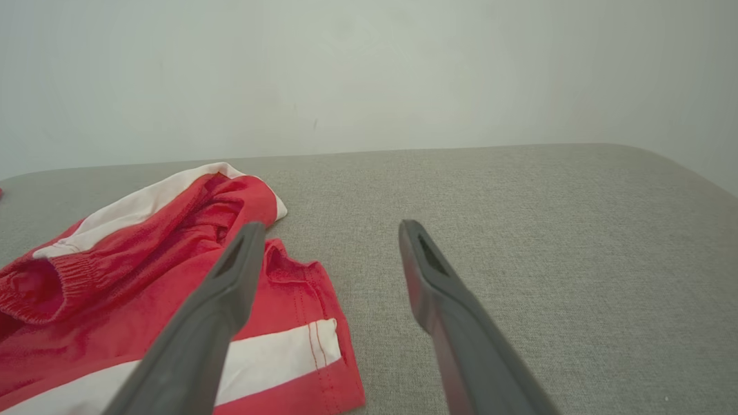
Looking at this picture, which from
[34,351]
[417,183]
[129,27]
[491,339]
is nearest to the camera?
[491,339]

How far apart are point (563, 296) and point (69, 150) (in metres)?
0.91

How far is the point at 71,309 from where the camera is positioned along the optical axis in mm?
194

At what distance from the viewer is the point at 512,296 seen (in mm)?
229

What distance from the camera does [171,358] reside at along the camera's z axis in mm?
62

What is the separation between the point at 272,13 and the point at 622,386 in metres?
0.62

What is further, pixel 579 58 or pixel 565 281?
pixel 579 58

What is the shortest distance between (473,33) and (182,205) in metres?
0.51

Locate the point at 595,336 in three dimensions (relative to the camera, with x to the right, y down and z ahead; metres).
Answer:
(0.134, 0.076, 0.202)

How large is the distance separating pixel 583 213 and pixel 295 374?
0.28 meters

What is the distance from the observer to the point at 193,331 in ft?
0.22

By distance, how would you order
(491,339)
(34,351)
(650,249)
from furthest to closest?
(650,249) → (34,351) → (491,339)

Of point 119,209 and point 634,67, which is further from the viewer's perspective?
point 634,67

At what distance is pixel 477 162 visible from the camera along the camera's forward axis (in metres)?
0.42

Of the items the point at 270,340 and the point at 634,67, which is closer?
the point at 270,340

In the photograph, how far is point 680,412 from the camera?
16.4cm

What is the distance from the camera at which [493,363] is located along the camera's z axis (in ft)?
0.21

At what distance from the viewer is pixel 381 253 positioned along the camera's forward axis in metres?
0.27

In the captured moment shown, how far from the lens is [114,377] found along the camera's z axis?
0.17 meters

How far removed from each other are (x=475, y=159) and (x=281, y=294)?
0.30m

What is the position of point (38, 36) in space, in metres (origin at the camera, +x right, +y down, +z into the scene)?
(-0.609, -0.319, 0.566)

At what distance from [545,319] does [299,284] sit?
15.9cm

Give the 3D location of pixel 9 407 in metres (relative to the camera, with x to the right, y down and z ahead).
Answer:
(-0.207, 0.115, 0.163)
